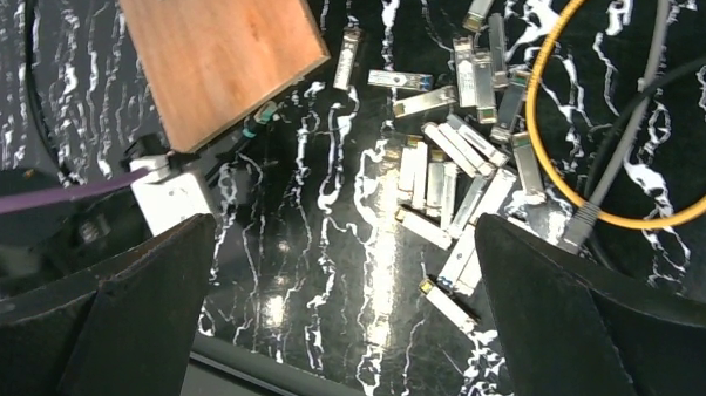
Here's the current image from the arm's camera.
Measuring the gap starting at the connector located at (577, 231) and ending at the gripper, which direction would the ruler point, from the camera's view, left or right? left
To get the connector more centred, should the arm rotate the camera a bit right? yes
